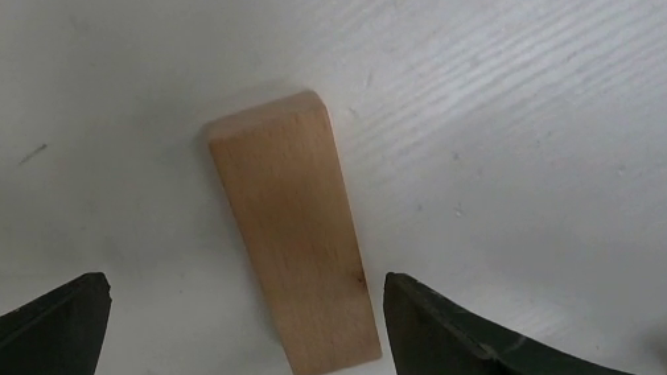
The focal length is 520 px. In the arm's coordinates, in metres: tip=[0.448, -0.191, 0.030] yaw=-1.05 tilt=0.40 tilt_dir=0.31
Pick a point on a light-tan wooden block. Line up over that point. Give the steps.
Light-tan wooden block: pixel (275, 155)
Spot straight below the gripper: (240, 263)
Gap right in the picture ~ 0.009 m
Gap up in the picture ~ 0.041 m
Picture right, in the arm's axes = (cos(yaw), sin(yaw)) = (cos(-1.05), sin(-1.05)) = (0.498, -0.867)
Picture up, in the arm's axes = (-sin(yaw), cos(yaw)) = (0.867, 0.498)
Move = gap right * picture right + gap up * picture up = 0.009 * (0.498, -0.867) + 0.041 * (0.867, 0.498) = (0.040, 0.013) m
Target = tip + move = (0.448, -0.191) + (0.040, 0.013) = (0.488, -0.178) m
Length of the move = sqrt(0.040**2 + 0.013**2) = 0.042 m
Lined up before moving (within 0.02 m)? 0.042 >= 0.02, so no
